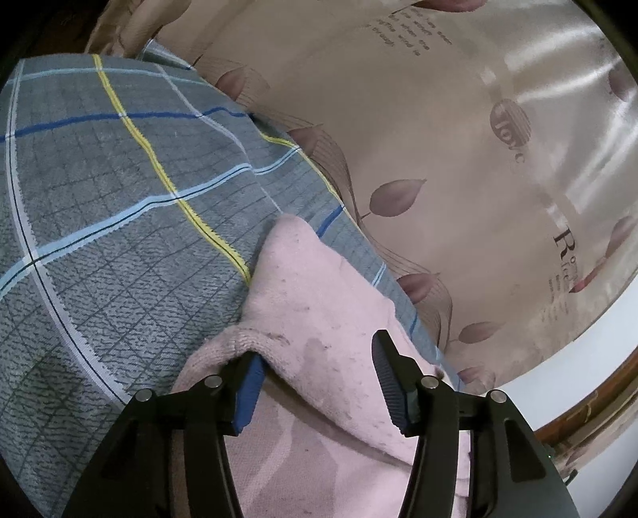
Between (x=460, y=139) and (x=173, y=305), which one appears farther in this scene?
(x=460, y=139)

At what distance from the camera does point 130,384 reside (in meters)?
0.067

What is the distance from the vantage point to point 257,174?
25.7cm

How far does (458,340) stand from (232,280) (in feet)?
1.402

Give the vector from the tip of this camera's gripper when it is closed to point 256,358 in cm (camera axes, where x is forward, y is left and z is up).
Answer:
(-3.5, 2.7, -0.3)

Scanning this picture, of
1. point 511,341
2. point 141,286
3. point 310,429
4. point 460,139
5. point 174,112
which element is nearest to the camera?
point 141,286

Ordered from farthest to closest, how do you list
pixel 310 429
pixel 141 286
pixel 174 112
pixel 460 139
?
1. pixel 460 139
2. pixel 174 112
3. pixel 310 429
4. pixel 141 286

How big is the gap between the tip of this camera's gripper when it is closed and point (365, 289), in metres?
0.148

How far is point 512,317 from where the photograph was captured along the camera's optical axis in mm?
339

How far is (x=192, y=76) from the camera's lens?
0.852 feet

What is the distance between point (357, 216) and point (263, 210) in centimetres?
19.3

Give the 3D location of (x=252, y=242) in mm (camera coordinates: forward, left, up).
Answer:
(179, 51, 20)

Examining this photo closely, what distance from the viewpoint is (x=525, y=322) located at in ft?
1.103

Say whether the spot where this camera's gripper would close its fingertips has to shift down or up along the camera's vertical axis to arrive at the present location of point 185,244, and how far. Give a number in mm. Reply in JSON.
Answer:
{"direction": "up", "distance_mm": 49}

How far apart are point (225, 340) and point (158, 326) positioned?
0.034 meters

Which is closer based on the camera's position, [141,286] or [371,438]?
[141,286]

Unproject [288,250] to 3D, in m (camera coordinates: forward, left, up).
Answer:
(0.175, 0.023, 0.013)

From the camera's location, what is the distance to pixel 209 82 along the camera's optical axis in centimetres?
30.0

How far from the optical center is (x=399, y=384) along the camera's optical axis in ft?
0.247

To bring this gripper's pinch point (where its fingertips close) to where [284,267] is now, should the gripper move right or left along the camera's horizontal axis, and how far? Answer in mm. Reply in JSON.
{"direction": "left", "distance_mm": 24}

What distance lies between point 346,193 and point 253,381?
316 millimetres

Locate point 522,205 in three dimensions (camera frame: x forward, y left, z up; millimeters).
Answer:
(271, -309, 98)

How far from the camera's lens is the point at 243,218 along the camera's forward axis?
0.184 m

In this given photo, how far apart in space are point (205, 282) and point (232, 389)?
0.075 m

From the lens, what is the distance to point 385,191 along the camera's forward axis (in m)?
0.340

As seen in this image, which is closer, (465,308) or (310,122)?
(310,122)

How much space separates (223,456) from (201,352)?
5.5 cm
